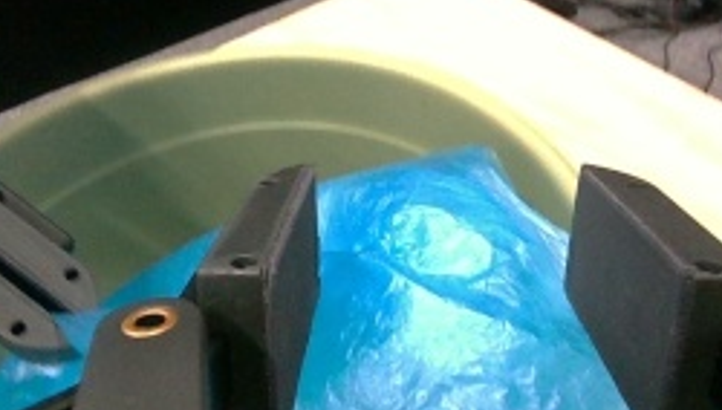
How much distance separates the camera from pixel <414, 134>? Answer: approximately 0.220m
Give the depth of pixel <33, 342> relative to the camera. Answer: approximately 0.128m
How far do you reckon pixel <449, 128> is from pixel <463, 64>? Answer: approximately 0.351m
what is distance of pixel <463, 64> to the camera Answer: approximately 0.539m
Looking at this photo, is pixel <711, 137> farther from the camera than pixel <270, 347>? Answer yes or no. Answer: yes
